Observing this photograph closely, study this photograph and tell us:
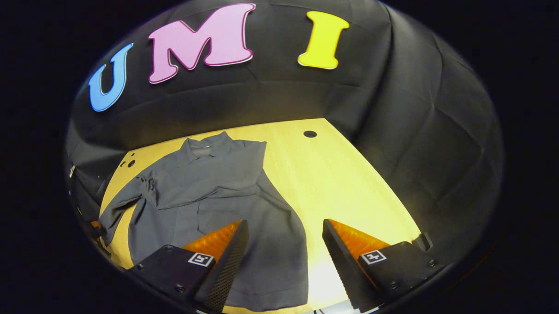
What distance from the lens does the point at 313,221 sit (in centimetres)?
31.2

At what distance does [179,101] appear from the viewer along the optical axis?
1.402 ft

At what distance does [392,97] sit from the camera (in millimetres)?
466

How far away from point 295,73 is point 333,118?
0.346 meters

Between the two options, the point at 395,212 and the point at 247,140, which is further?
the point at 247,140

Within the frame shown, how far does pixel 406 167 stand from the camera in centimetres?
48.7

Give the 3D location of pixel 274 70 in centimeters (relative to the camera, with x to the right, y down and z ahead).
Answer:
(-1.9, -33.8, 42.7)

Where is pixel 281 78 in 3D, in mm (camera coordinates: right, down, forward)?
(6, -322, 462)

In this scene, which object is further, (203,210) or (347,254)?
(203,210)

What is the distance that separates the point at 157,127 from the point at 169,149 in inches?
5.29

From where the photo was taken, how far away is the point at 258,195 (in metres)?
0.360

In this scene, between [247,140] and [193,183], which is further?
[247,140]

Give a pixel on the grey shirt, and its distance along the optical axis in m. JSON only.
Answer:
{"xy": [207, 193], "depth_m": 0.346}

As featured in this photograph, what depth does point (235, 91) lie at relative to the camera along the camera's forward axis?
47.2 cm

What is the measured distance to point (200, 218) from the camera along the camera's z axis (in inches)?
11.70

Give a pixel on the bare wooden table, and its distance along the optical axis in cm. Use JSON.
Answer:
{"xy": [335, 183], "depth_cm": 39.9}

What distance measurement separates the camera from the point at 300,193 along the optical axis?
0.378 meters

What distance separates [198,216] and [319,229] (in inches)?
11.58

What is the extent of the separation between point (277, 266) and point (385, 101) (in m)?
0.780
